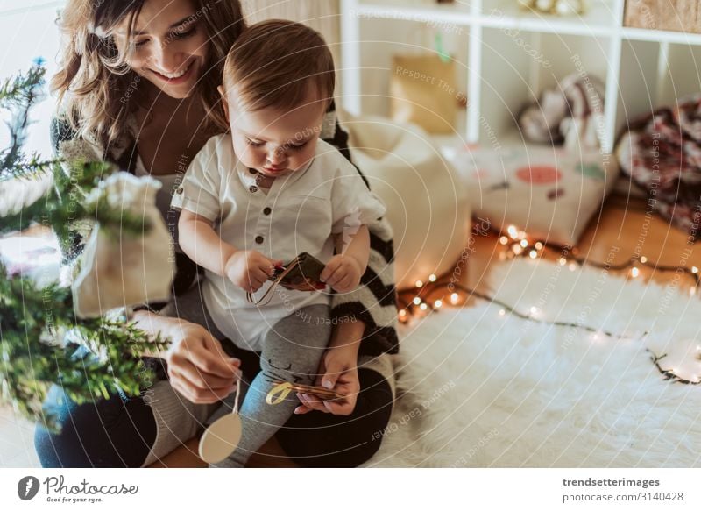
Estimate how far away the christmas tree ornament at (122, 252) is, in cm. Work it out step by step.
Edge pixels: (125, 173), (92, 317)
Physical span ≈ 13.0 cm
Apparent span = √((125 - 92)² + (317 - 173)²) = 148 px
Focal length ≈ 770 px
Distance = focal length · physical span / apparent span = 770 · 13.0 / 148 = 67.6 cm
